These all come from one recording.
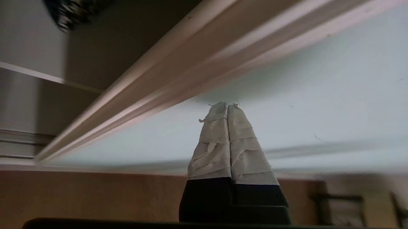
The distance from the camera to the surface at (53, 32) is 30.4 centimeters.
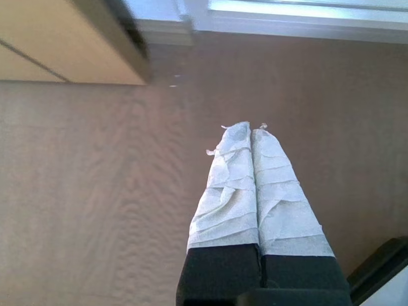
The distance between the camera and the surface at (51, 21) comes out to 39.6 centimeters.
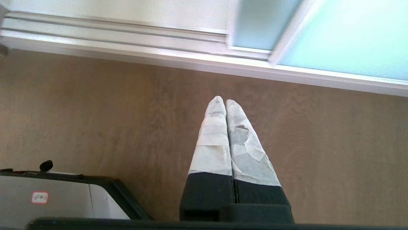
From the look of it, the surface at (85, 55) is 70.1 centimeters from the camera.
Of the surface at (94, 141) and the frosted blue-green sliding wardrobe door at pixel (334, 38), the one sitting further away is the surface at (94, 141).
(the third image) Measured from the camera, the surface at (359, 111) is 64.5 centimeters away.
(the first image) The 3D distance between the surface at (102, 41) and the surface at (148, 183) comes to 69.1 centimeters.
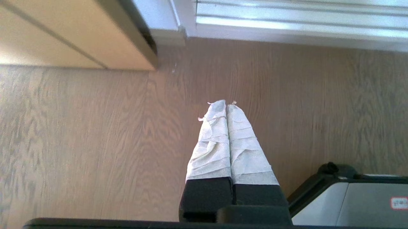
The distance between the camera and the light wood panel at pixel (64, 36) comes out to 44.1 centimeters.
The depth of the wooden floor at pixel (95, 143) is 65.1 centimeters.
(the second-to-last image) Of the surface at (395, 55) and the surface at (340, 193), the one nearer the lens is the surface at (395, 55).
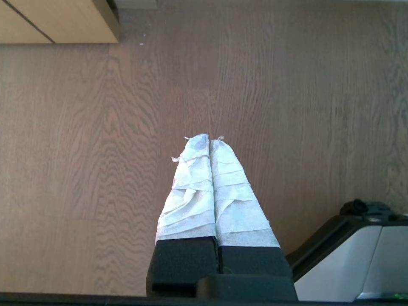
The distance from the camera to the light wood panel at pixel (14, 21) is 52.9 centimeters.
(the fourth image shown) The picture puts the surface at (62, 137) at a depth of 65.7 centimeters.
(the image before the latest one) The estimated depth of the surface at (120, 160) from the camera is 64.5 centimeters.
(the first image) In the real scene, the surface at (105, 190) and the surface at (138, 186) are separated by 13.3 centimeters, point to point.
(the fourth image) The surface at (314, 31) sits 59.7 centimeters from the camera.
